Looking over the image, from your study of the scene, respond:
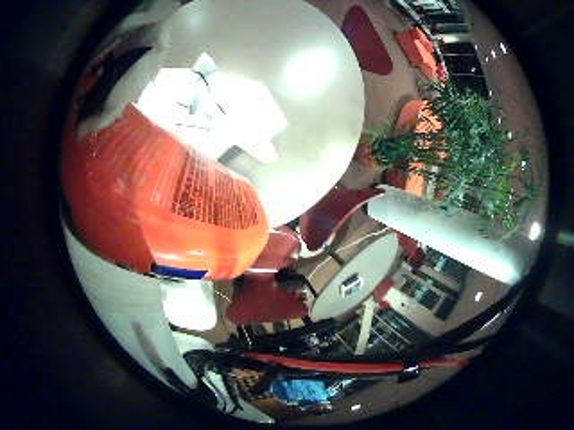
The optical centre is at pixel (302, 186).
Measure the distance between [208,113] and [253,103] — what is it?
0.164 metres

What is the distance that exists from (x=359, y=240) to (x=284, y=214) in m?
2.218

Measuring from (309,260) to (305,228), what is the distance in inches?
52.23

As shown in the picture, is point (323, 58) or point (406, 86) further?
point (406, 86)

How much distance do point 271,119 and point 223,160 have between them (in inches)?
6.78

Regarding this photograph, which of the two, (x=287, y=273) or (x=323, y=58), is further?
(x=287, y=273)

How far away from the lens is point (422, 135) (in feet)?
3.117

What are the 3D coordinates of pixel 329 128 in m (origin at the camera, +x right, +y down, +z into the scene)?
(0.082, -0.172, 0.442)

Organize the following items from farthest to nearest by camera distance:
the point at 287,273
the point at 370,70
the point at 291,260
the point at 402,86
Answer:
the point at 402,86
the point at 287,273
the point at 291,260
the point at 370,70

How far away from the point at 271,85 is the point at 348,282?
1.093 m

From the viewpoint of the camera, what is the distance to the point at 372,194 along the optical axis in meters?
0.660

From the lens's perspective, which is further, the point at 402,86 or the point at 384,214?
the point at 402,86

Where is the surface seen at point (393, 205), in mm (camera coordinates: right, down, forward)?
(1112, 338, 1491)

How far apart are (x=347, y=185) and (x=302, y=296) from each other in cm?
140.2

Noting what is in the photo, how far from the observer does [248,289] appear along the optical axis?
2.029 ft

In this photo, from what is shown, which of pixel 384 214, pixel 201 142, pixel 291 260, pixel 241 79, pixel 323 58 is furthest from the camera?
pixel 384 214

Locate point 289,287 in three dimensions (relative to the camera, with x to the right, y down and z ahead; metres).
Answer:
(-0.161, 1.133, 1.148)

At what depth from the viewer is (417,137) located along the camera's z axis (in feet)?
3.145

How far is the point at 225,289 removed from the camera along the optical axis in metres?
1.100

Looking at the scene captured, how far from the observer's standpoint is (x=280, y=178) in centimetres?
40.2

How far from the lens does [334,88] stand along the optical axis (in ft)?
1.392

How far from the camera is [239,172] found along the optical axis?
34.6 centimetres

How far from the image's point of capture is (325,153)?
0.453m
